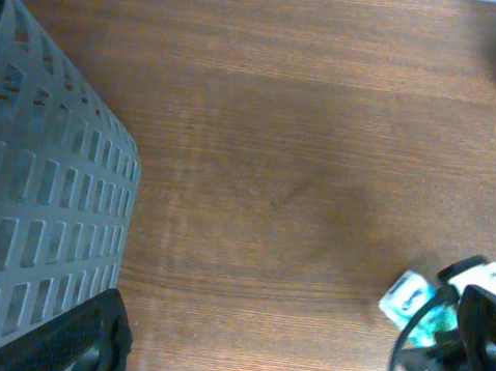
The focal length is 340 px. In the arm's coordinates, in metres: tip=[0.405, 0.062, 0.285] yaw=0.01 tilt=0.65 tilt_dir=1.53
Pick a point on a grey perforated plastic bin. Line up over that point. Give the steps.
Grey perforated plastic bin: pixel (52, 165)
Where the gripper would land: (283, 265)
Gap right in the image ≈ -0.150 m
Gap up in the image ≈ 0.068 m
Image right, in the arm's axes = (cos(yaw), sin(yaw)) = (cos(0.01), sin(0.01)) = (1.000, 0.010)
Image up, in the arm's axes = (-sin(yaw), cos(yaw)) = (-0.010, 1.000)
Move = gap right * image right + gap up * image up = -0.150 * (1.000, 0.010) + 0.068 * (-0.010, 1.000) = (-0.151, 0.067) m
New position = tip + move = (0.405, 0.062) + (-0.151, 0.067) = (0.254, 0.129) m
Length of the move = sqrt((-0.151)^2 + 0.067^2) = 0.165 m
Lined up before moving (within 0.02 m)? 0.165 >= 0.02, so no
